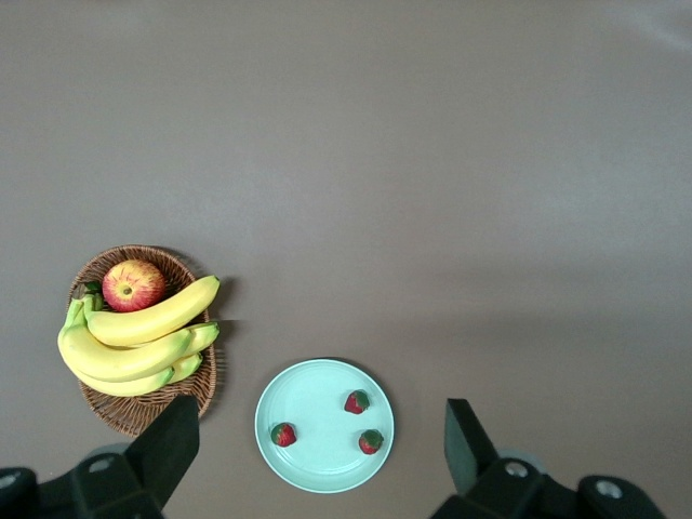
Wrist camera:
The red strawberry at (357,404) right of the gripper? Yep
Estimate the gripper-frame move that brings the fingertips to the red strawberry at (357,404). Right: 2.1 centimetres, down: 17.2 centimetres and forward: 40.9 centimetres
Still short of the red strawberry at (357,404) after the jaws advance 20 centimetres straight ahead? Yep
